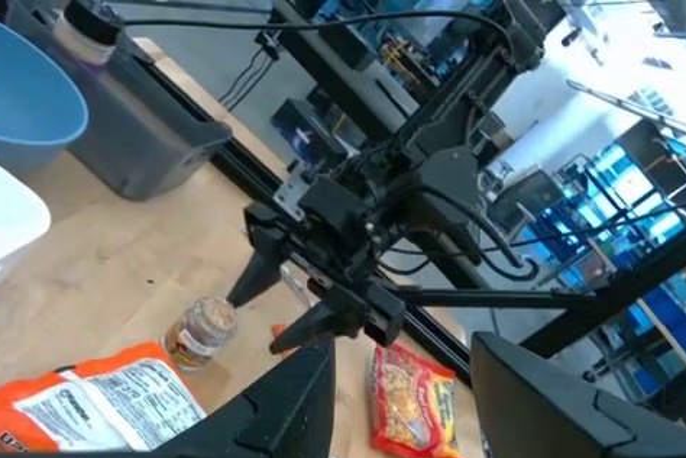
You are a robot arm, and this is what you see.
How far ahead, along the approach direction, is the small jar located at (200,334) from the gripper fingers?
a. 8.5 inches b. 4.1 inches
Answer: a
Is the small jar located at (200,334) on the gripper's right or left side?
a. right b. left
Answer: b
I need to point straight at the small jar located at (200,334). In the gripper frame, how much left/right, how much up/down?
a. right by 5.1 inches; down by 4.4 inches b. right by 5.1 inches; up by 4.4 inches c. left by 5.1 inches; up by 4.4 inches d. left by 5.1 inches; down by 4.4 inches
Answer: d
